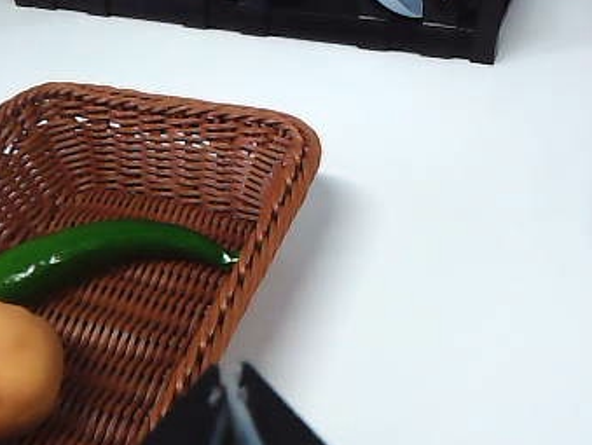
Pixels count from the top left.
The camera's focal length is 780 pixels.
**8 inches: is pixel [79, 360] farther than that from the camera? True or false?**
true

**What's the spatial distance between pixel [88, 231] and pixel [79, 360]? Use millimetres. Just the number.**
68

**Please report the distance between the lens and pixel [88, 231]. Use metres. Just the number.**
0.404

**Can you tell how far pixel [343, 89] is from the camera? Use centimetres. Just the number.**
55.6

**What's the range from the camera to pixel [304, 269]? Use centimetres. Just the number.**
43.5

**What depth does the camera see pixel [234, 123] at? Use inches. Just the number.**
16.9

